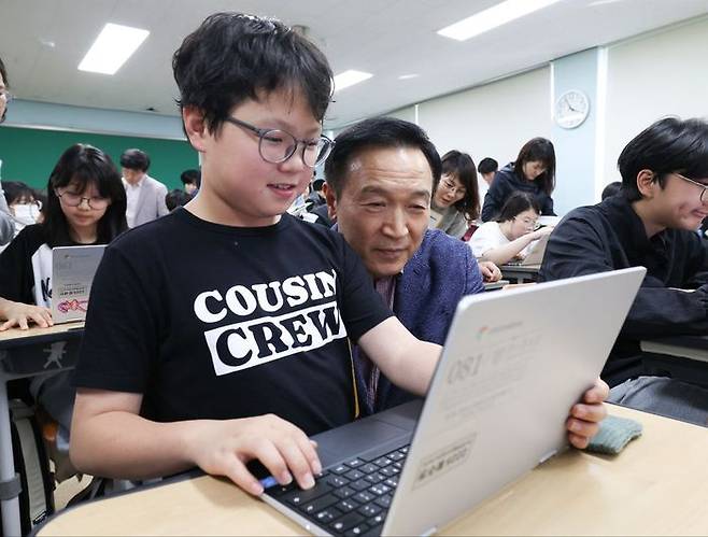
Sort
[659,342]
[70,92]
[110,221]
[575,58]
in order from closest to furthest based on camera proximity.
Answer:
[659,342]
[110,221]
[575,58]
[70,92]

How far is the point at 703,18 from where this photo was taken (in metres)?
4.68

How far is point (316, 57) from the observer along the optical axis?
0.81 meters

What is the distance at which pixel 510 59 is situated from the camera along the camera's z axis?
5.90 m

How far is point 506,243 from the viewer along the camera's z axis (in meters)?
3.22

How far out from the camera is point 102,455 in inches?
23.6

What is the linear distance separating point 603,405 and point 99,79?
7.32 metres

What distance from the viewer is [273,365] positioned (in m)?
0.73

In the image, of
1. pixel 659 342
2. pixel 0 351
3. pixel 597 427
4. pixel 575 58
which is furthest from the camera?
pixel 575 58

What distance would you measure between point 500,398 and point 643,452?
0.33 m

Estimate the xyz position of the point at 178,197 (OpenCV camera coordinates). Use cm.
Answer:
(-181, -73, 526)

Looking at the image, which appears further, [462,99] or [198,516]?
[462,99]

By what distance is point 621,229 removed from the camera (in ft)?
4.75

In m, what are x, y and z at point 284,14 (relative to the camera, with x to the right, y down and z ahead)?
(-0.62, -2.27, 4.57)

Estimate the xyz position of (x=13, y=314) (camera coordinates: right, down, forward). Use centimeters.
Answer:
(-102, 14, 154)

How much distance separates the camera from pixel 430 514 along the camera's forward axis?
1.35 ft

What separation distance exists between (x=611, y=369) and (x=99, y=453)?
1.21 metres

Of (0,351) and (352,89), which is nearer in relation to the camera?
(0,351)

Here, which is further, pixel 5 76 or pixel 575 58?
pixel 575 58

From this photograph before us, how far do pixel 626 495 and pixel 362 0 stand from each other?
453cm

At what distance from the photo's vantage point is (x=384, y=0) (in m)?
4.30

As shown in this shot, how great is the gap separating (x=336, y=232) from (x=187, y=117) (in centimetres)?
33

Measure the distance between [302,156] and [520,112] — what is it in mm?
6453
